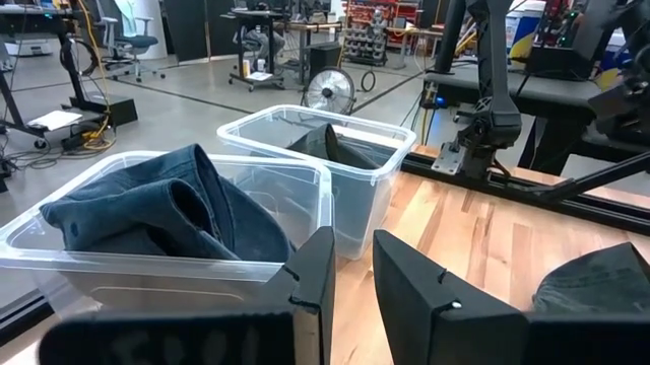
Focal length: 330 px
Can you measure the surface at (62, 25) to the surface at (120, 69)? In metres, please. 2.35
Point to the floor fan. (330, 90)
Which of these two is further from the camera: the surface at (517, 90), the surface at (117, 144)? surface at (117, 144)
